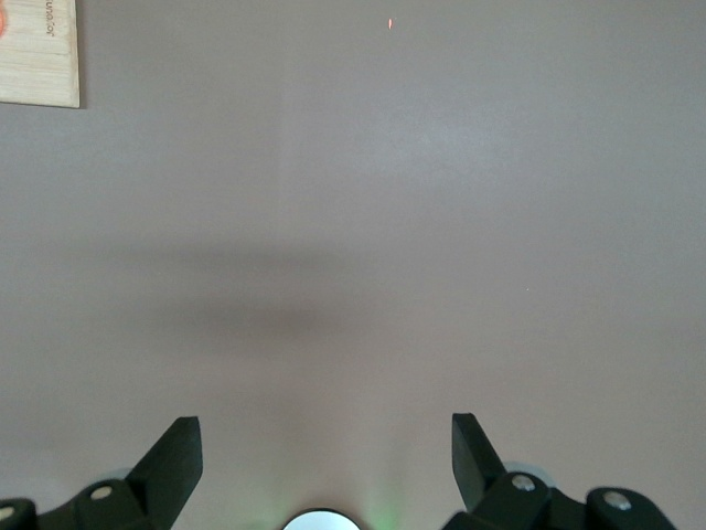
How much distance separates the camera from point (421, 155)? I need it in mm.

594 millimetres

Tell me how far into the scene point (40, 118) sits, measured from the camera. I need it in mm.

591 millimetres

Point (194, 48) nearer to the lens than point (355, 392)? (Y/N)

Y

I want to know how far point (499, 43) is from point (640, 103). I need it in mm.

211 millimetres

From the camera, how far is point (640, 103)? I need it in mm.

577 millimetres

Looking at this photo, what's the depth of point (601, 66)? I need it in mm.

569 millimetres

